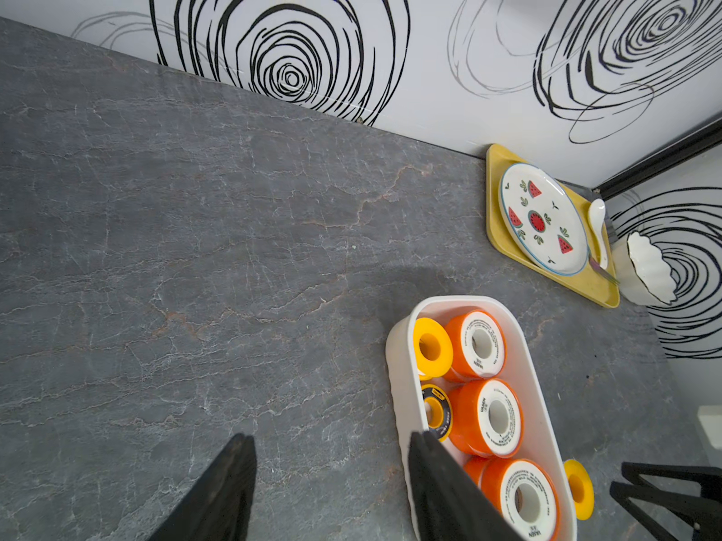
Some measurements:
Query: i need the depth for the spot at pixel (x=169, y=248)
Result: roughly 27.9 centimeters
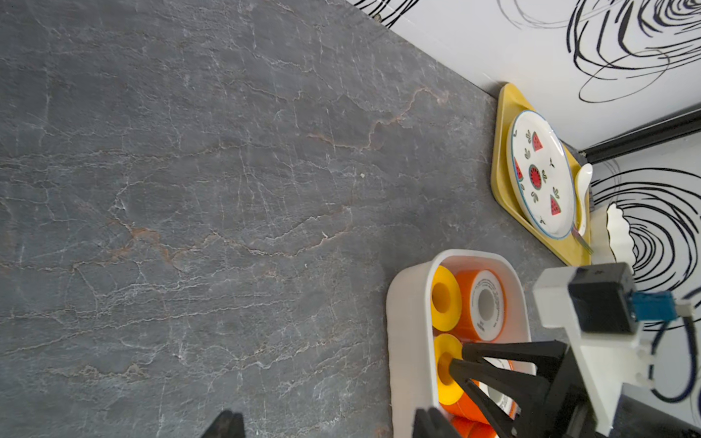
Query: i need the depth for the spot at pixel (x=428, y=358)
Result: roughly 26.9 centimeters
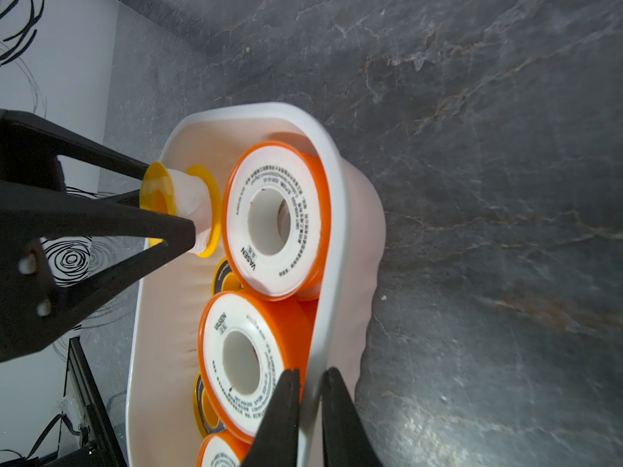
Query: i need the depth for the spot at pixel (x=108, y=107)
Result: roughly 50.6 centimeters
